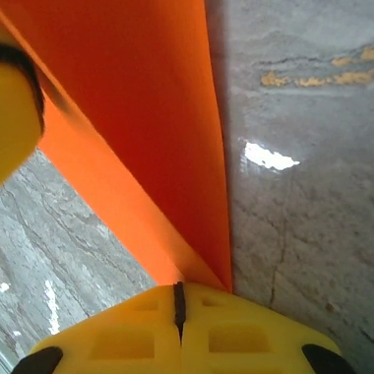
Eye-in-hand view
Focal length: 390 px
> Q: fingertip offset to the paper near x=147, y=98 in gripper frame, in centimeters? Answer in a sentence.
Relative to the gripper's fingertips, the paper near x=147, y=98 is positioned 0.7 cm left, 5.2 cm up and 0.1 cm back.
